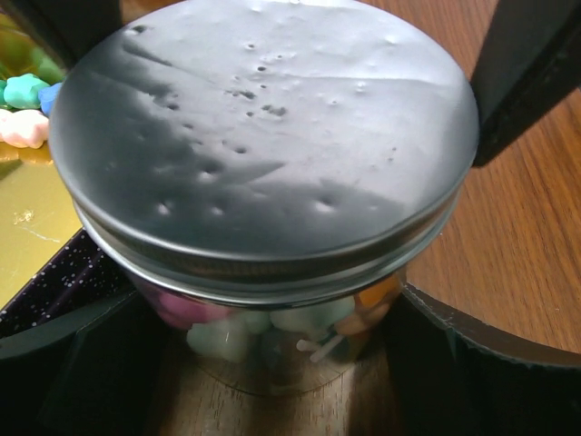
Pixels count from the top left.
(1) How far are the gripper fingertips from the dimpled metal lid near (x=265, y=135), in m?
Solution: About 0.094 m from the dimpled metal lid near (x=265, y=135).
